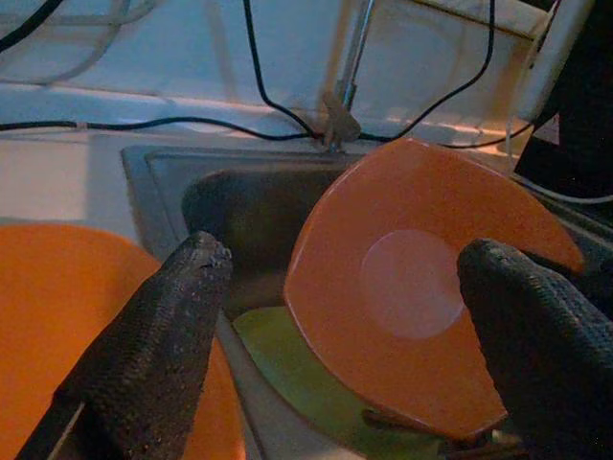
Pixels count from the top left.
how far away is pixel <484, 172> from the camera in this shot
Maybe 29.3 centimeters.

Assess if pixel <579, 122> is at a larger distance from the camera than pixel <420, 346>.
Yep

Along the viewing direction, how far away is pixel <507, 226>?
Depth: 29.4 centimeters.

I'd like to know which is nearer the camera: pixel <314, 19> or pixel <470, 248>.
It's pixel <470, 248>.

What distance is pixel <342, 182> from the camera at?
Depth: 28.5 centimeters.

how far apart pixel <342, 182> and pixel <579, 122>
roughly 43.7 centimeters

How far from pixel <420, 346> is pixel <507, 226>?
Estimated: 11.3 centimeters.

